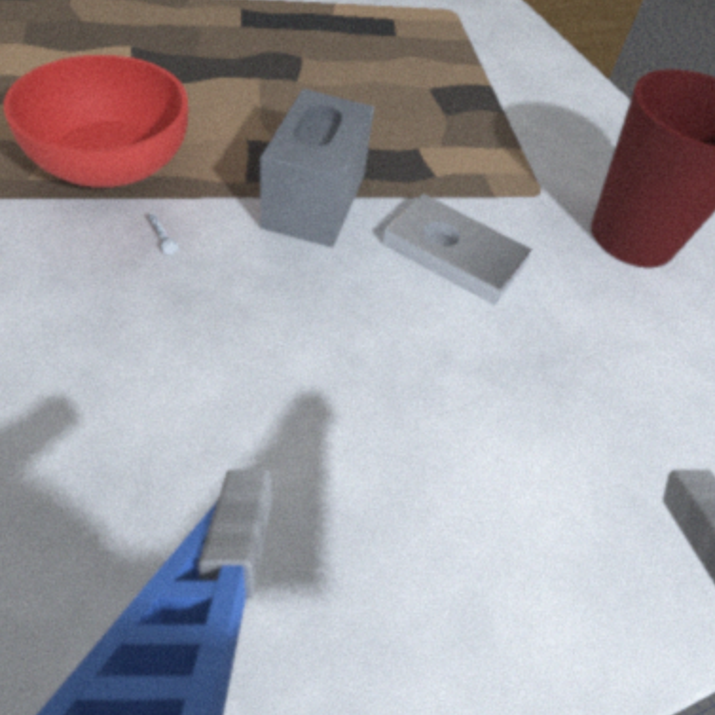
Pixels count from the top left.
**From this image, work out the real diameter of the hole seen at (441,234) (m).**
0.019

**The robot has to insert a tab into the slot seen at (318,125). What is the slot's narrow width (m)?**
0.019

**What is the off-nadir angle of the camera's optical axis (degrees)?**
37

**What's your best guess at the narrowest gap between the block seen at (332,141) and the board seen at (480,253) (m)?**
0.023

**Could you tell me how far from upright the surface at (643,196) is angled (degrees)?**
7

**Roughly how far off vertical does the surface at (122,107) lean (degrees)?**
40

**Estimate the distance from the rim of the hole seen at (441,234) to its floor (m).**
0.007

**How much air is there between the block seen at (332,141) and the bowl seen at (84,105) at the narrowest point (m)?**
0.047

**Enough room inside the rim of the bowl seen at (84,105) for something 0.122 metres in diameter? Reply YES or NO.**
NO

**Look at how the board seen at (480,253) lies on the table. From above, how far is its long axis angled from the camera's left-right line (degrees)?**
34

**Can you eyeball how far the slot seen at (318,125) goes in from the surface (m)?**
0.007

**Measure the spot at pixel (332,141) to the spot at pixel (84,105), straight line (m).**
0.144

